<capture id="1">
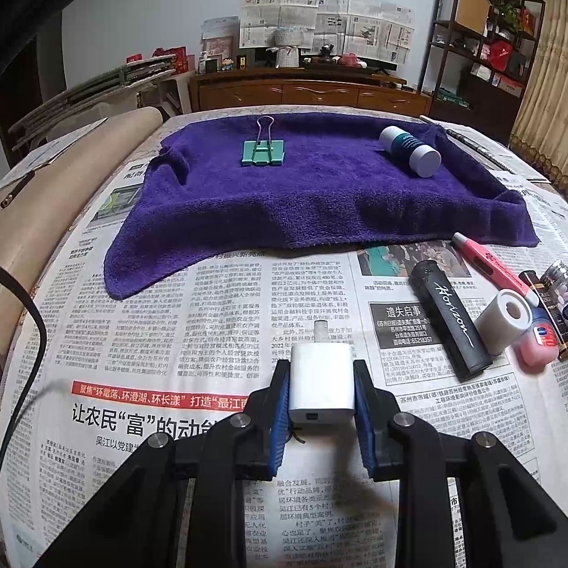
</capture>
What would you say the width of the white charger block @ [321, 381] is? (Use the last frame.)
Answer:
24 mm
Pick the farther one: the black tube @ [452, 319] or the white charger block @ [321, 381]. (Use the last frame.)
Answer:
The black tube
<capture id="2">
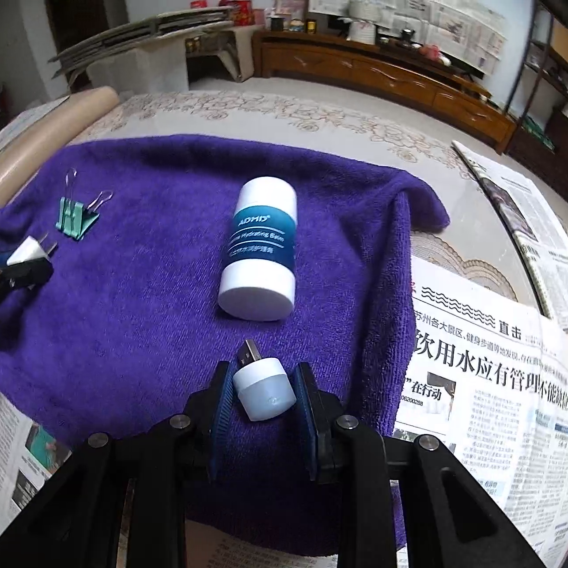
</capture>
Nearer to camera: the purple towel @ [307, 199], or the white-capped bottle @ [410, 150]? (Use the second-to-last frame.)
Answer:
The purple towel
